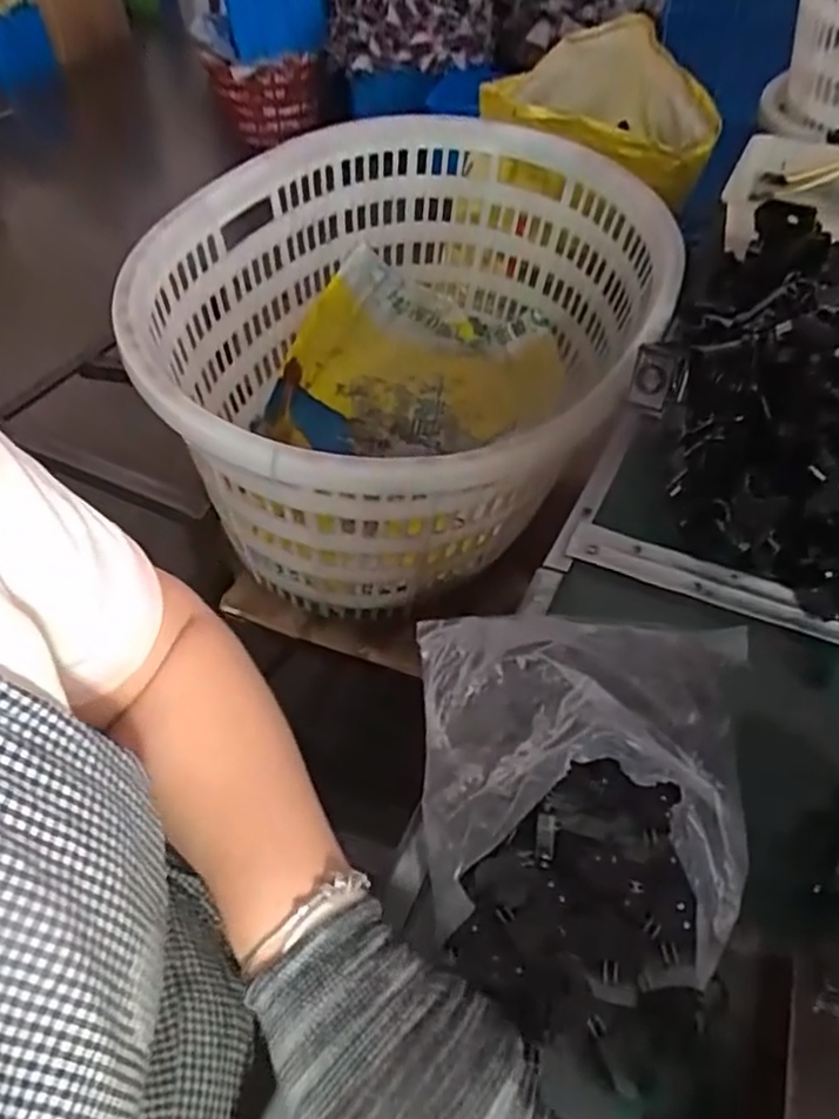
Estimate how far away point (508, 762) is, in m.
0.330
